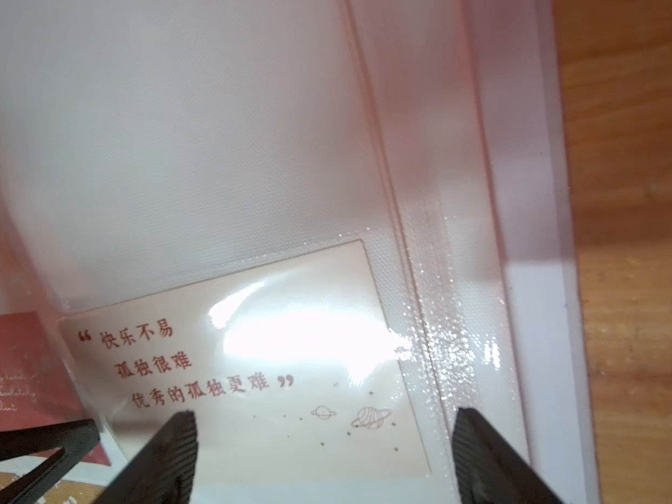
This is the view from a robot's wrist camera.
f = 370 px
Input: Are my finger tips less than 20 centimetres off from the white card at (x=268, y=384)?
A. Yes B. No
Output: A.
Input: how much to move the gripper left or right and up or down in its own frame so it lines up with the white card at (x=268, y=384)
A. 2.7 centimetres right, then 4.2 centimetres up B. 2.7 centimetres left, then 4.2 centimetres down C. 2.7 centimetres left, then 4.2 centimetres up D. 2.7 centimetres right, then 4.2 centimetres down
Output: B.
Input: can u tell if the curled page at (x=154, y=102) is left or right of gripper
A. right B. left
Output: B.
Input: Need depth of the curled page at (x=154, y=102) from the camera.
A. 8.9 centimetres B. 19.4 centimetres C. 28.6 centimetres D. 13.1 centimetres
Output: D.
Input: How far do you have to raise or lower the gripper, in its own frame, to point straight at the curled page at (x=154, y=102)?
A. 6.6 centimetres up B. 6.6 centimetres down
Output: A.
